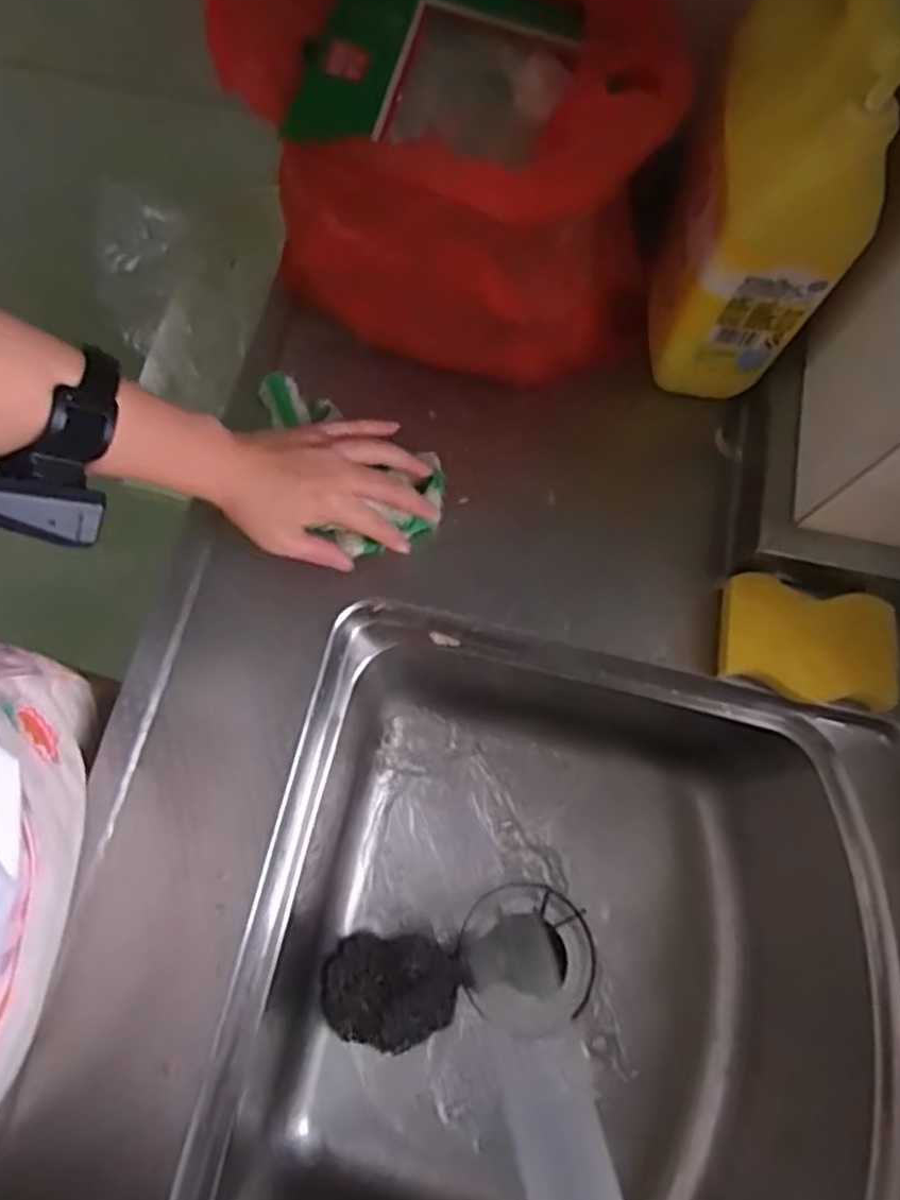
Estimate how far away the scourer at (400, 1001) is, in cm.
61.9
